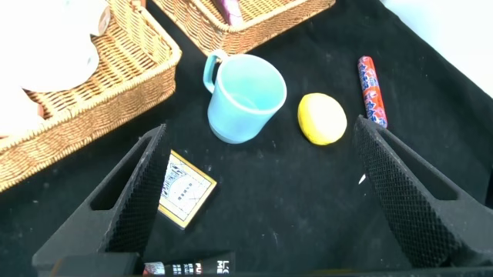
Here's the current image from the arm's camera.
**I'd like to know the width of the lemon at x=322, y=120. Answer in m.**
approx. 0.063 metres

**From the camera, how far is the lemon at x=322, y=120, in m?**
approx. 0.346 metres

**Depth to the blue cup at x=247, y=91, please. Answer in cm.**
approx. 32.7 centimetres

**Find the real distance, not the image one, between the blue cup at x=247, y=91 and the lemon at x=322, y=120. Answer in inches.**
approx. 4.4 inches

